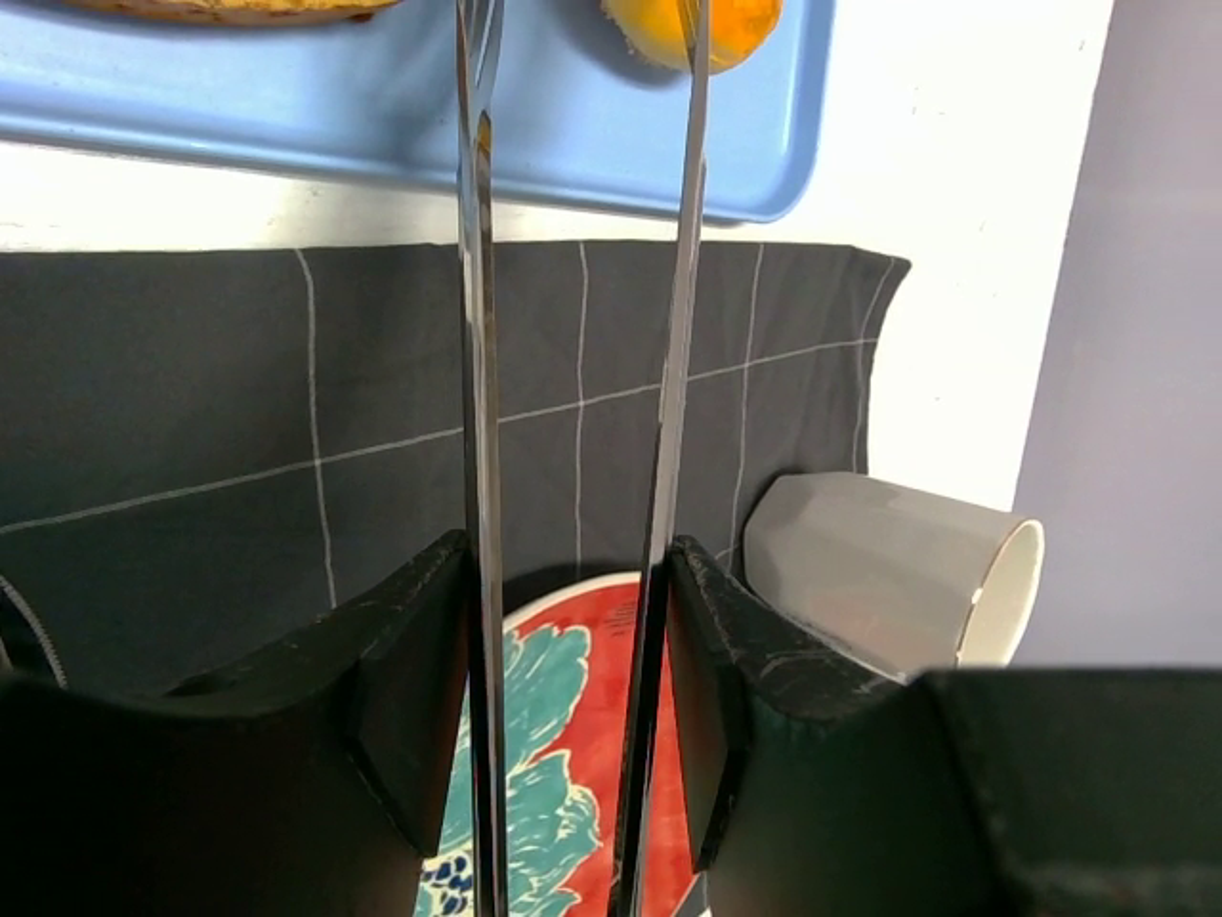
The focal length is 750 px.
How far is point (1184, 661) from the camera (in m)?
0.639
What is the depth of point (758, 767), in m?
0.070
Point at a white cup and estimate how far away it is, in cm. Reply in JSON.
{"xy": [919, 581], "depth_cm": 29.0}
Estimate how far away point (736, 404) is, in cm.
33.0
